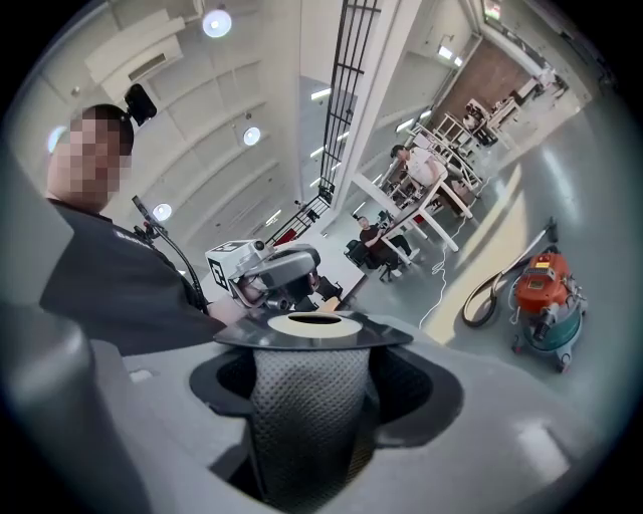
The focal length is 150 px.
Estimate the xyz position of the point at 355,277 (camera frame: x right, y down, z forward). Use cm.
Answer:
(94.8, 60.1, 449.6)

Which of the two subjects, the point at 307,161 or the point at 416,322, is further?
the point at 307,161

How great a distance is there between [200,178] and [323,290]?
17.980ft

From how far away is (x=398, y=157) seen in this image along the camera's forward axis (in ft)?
6.580

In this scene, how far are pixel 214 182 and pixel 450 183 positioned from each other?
6661mm

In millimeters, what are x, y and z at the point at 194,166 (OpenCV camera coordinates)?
(-4114, -2921, 3547)

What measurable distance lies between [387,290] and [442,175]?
211.6 cm

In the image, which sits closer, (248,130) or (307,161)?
(248,130)

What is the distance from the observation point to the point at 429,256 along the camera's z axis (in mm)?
2126

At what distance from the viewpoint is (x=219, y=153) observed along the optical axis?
3.893 m

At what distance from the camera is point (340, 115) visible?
9.497 ft

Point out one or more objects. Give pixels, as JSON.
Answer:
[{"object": "dust bag", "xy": [309, 402]}]

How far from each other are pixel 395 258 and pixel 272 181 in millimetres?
6517

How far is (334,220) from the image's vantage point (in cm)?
649.0

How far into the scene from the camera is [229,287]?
219 millimetres

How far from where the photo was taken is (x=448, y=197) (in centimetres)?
184.4

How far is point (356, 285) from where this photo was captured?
4428 millimetres

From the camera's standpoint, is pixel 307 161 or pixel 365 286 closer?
pixel 365 286
